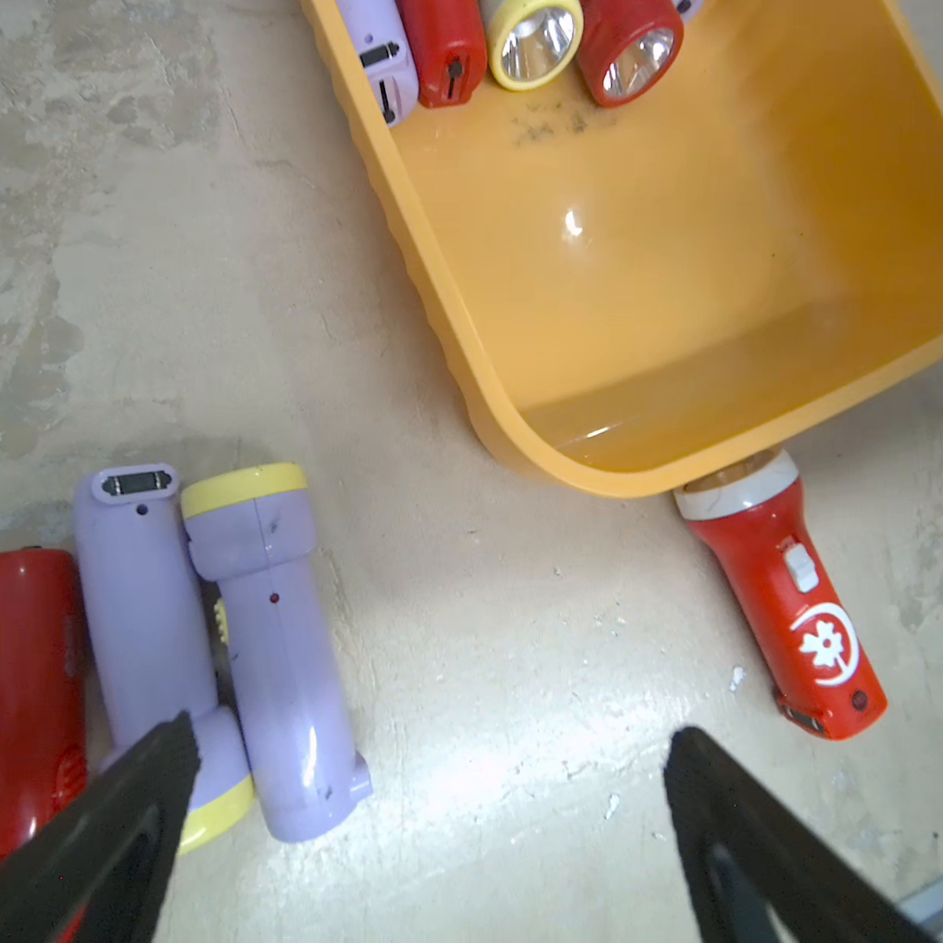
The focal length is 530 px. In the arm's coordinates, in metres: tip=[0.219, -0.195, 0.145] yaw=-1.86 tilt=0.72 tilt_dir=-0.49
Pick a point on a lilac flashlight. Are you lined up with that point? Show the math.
Lilac flashlight: pixel (251, 538)
Where the gripper would land if it went straight down: (384, 665)
Error right in the image ≈ -0.050 m
Error up in the image ≈ 0.044 m
Image right, in the arm's axes = (cos(yaw), sin(yaw)) = (cos(-1.86), sin(-1.86)) = (-0.285, -0.958)
Image up, in the arm's axes = (-sin(yaw), cos(yaw)) = (0.958, -0.285)
Move = error right × image right + error up × image up = -0.050 × (-0.285, -0.958) + 0.044 × (0.958, -0.285) = (0.056, 0.035) m
Goal = tip + move = (0.219, -0.195) + (0.056, 0.035) = (0.275, -0.160) m
Length of the move = √(0.056² + 0.035²) = 0.066 m
Lined up (within 0.02 m)? 0.066 ≥ 0.02, so no
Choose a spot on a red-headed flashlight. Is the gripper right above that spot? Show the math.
Red-headed flashlight: pixel (634, 31)
Where the gripper would land if it went straight down: (384, 665)
Error right in the image ≈ 0.106 m
Error up in the image ≈ 0.266 m
Image right, in the arm's axes = (cos(yaw), sin(yaw)) = (cos(-1.86), sin(-1.86)) = (-0.285, -0.958)
Image up, in the arm's axes = (-sin(yaw), cos(yaw)) = (0.958, -0.285)
Move = error right × image right + error up × image up = 0.106 × (-0.285, -0.958) + 0.266 × (0.958, -0.285) = (0.225, -0.177) m
Goal = tip + move = (0.219, -0.195) + (0.225, -0.177) = (0.444, -0.372) m
Length of the move = √(0.225² + (-0.177)²) = 0.286 m
Lined up (within 0.02 m)? 0.286 ≥ 0.02, so no
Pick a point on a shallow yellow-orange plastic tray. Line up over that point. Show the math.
Shallow yellow-orange plastic tray: pixel (697, 263)
Where the gripper would land if it went straight down: (384, 665)
Error right in the image ≈ 0.159 m
Error up in the image ≈ 0.185 m
Image right, in the arm's axes = (cos(yaw), sin(yaw)) = (cos(-1.86), sin(-1.86)) = (-0.285, -0.958)
Image up, in the arm's axes = (-sin(yaw), cos(yaw)) = (0.958, -0.285)
Move = error right × image right + error up × image up = 0.159 × (-0.285, -0.958) + 0.185 × (0.958, -0.285) = (0.132, -0.205) m
Goal = tip + move = (0.219, -0.195) + (0.132, -0.205) = (0.351, -0.400) m
Length of the move = √(0.132² + (-0.205)²) = 0.244 m
Lined up before the move (within 0.02 m)? 0.244 ≥ 0.02, so no
